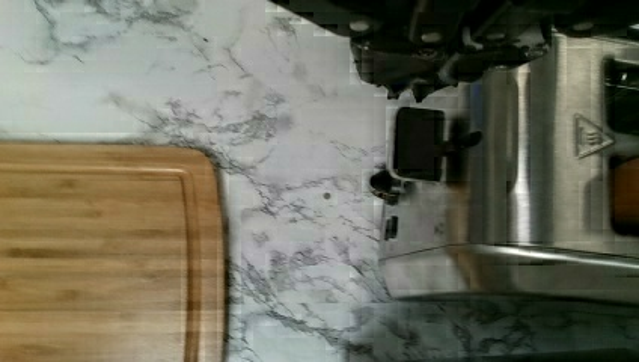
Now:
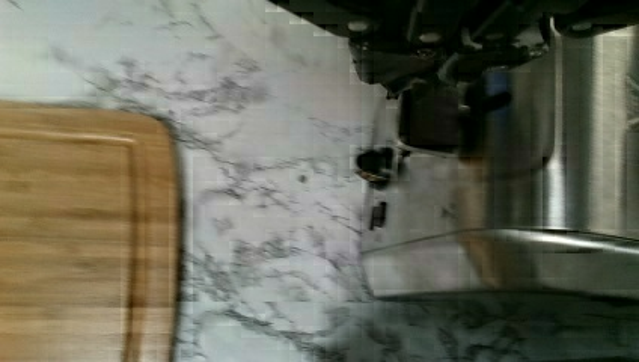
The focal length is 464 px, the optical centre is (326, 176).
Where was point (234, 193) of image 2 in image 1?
[268, 211]
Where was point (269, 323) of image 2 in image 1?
[303, 322]
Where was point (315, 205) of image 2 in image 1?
[339, 219]
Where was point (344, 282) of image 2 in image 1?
[367, 285]
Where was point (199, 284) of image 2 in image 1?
[244, 289]
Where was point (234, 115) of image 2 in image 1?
[265, 143]
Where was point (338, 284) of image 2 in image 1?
[361, 286]
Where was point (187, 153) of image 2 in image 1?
[228, 177]
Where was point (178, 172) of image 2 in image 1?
[221, 195]
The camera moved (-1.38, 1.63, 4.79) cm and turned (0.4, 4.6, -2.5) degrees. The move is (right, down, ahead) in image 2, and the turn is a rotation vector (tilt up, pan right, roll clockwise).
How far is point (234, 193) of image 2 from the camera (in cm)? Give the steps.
Same point in image 1: (268, 211)
Lens distortion: small
Without the rotation = (268, 211) rotated by (-0.4, -4.6, 2.5) degrees = (228, 211)
Parallax in y = 211 − 193 = 18 px
Pixels from centre = 211 − 176 = 35 px
Depth = (focal length × move down − pixels from centre × move ahead) / parallax = (464 × 1.63 − 35 × 4.79) / 18 = (756.32 − 167.65) / 18 = 588.67 / 18 = 32.7 cm
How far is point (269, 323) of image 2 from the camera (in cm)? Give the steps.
Same point in image 1: (303, 322)
Lens distortion: small
Without the rotation = (303, 322) rotated by (-0.4, -4.6, 2.5) degrees = (259, 325)
Parallax in x = 259 − 269 = -10 px
Pixels from centre = 259 − 326 = -67 px
Depth = (focal length × move right − pixels from centre × move ahead) / parallax = (464 × (-1.38) − (-67) × 4.79) / (-10) = (-640.32 − (-320.93)) / (-10) = -319.39 / (-10) = 31.9 cm
